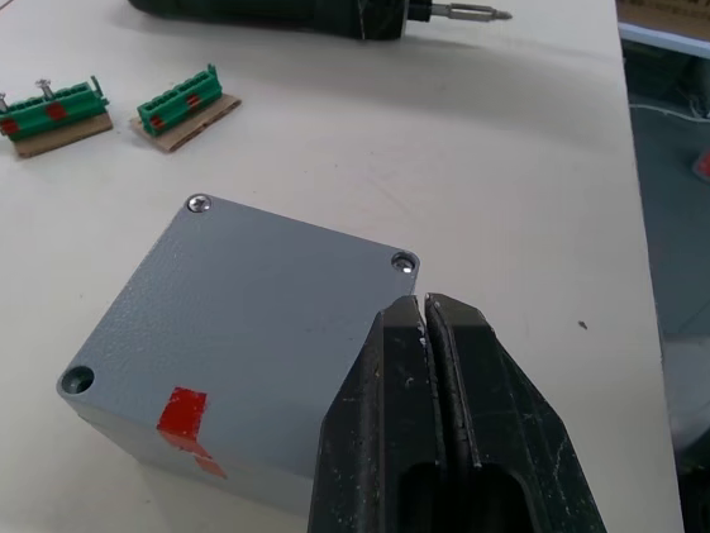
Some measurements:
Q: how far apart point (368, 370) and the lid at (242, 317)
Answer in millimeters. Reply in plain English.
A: About 73 millimetres.
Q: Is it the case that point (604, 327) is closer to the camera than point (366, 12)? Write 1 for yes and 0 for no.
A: 1
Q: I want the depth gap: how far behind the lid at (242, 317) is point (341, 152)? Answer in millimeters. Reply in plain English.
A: 124 millimetres behind.
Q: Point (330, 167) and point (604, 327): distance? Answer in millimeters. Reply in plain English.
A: Looks like 148 millimetres.
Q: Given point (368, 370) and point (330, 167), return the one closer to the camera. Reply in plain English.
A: Going with point (368, 370).
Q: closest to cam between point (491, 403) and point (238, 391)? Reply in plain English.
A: Point (491, 403) is nearer.
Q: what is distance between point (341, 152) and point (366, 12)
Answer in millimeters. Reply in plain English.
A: Around 99 millimetres.
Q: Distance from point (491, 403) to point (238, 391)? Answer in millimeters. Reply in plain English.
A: Approximately 78 millimetres.
